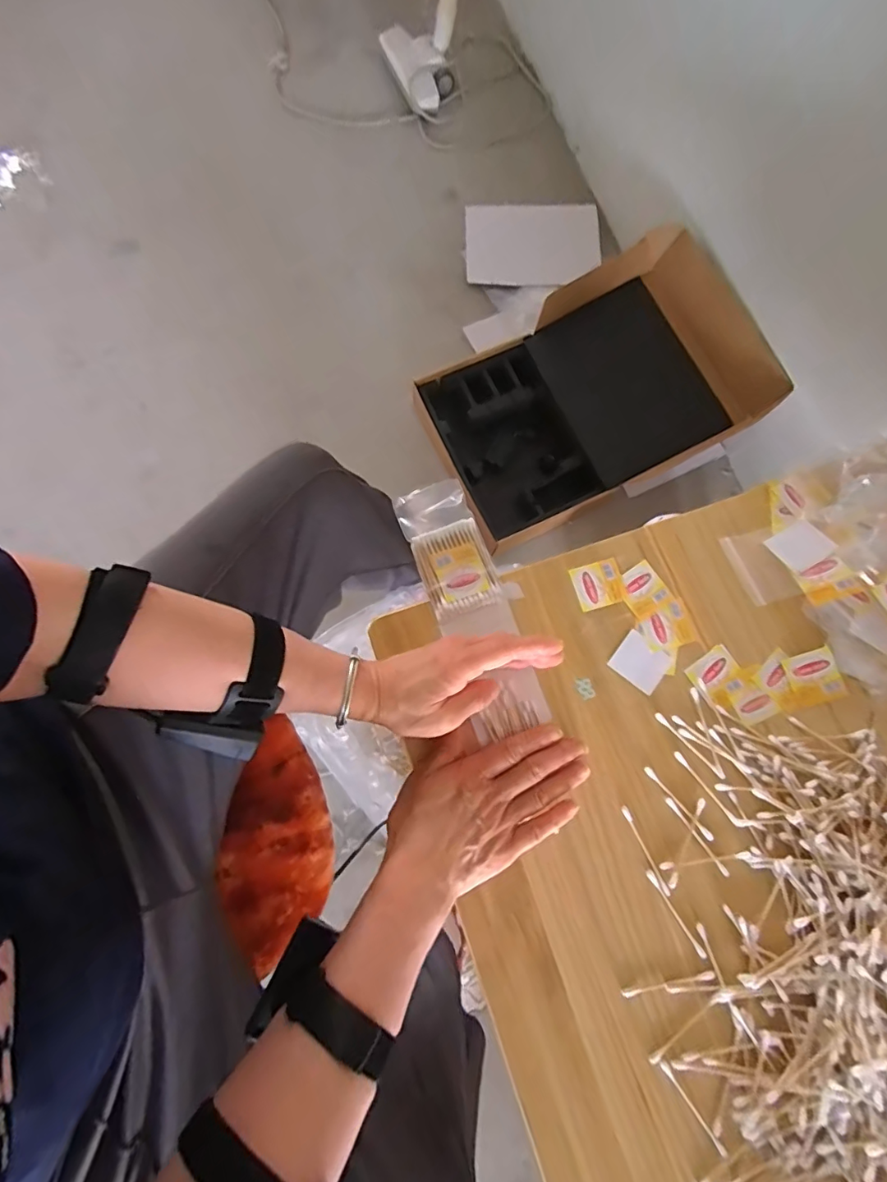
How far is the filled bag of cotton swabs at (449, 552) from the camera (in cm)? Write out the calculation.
Edges: (425, 487), (479, 618)
Real span ≈ 12.9 cm
Span in pixels = √((479 − 425)² + (618 − 487)²) = 142 px
Focal length ≈ 500 px
Distance = focal length × real span ÷ span in pixels = 500 × 12.9 ÷ 142 = 45.4 cm
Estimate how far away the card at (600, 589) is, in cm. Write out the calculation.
Edges: (574, 592), (621, 577)
Real span ≈ 4.5 cm
Span in pixels = √((621 − 574)² + (592 − 577)²) = 49 px
Distance = focal length × real span ÷ span in pixels = 500 × 4.5 ÷ 49 = 45.9 cm
